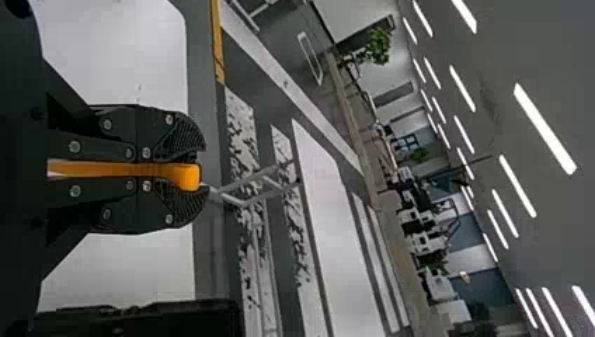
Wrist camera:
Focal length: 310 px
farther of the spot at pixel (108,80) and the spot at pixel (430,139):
the spot at pixel (430,139)
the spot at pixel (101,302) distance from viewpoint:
0.43 m
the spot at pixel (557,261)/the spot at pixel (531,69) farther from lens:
the spot at pixel (557,261)
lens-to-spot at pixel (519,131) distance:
4.51 m
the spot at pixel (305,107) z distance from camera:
4.57 m
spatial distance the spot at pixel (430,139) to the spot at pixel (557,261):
6.31 m
